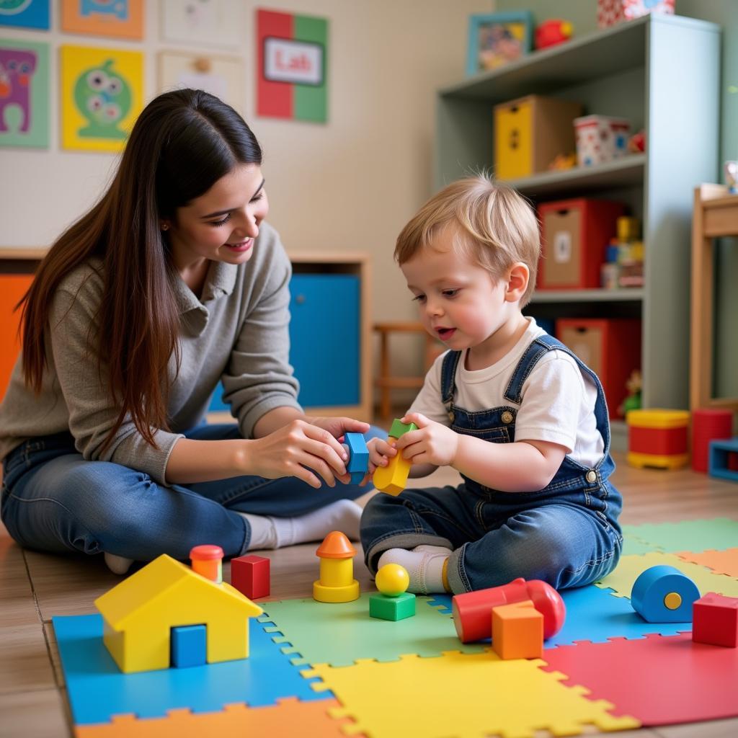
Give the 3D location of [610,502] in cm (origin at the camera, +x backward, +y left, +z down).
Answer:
(-133, -34, 19)

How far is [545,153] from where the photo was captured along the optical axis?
3082mm

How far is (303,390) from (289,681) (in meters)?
2.12

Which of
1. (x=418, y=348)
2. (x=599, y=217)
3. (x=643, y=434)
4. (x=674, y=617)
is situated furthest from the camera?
(x=418, y=348)

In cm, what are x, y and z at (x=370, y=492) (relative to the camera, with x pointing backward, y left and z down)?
(-197, 0, 26)

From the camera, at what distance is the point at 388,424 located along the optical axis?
10.2 feet

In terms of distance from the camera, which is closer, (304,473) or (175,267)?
(304,473)

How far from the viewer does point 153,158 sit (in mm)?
1244

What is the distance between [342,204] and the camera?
3520 millimetres

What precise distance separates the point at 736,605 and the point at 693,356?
4.70ft

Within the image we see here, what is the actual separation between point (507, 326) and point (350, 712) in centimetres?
62

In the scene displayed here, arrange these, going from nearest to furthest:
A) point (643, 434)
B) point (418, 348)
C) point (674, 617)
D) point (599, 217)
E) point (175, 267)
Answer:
point (674, 617), point (175, 267), point (643, 434), point (599, 217), point (418, 348)

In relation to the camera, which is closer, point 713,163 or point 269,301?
point 269,301

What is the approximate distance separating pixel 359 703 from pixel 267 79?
110 inches

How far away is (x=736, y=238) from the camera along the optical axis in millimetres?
2529

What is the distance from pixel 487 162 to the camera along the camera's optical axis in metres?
3.51

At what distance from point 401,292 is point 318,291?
2.05ft

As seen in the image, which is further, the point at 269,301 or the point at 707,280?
the point at 707,280

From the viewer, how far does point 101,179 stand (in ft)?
10.4

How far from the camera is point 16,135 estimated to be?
3.03 m

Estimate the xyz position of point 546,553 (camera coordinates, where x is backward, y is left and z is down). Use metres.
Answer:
(-1.19, -0.22, 0.23)

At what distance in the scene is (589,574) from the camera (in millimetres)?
1271

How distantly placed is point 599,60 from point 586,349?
0.90 metres
